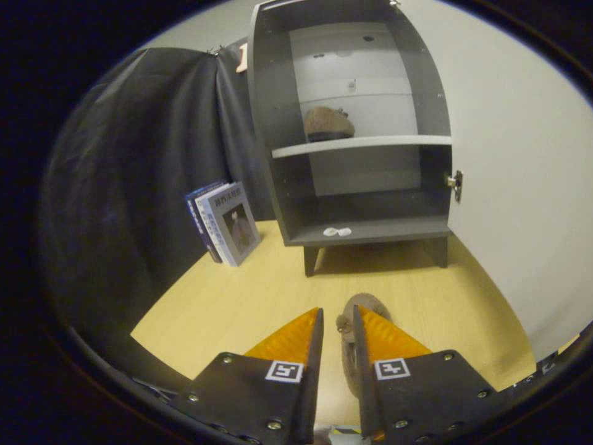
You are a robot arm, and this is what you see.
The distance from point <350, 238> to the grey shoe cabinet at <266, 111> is 329mm.
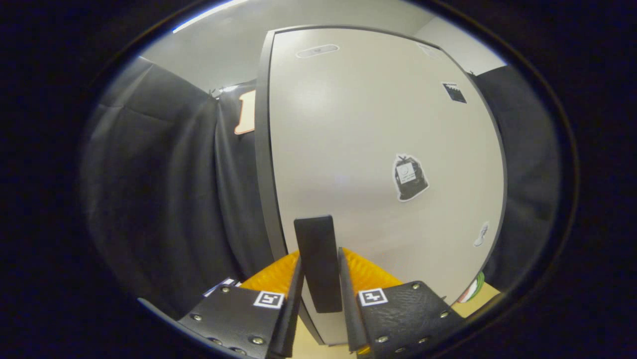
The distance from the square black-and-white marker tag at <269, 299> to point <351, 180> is 119mm.
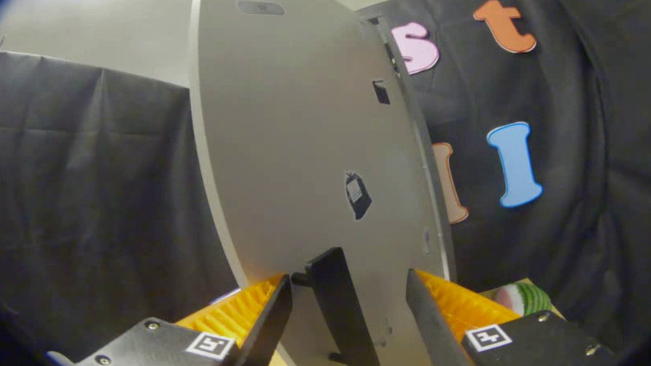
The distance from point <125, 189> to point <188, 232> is 338mm.
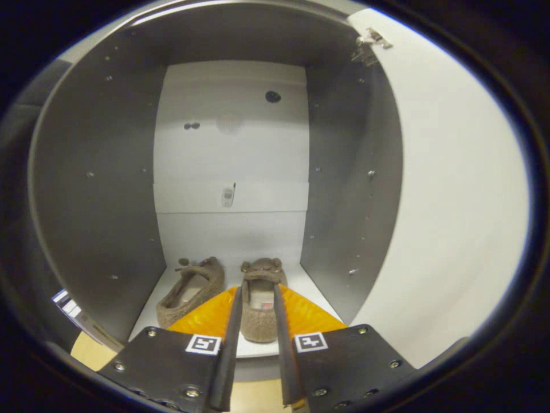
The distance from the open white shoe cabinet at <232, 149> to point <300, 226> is 244mm.
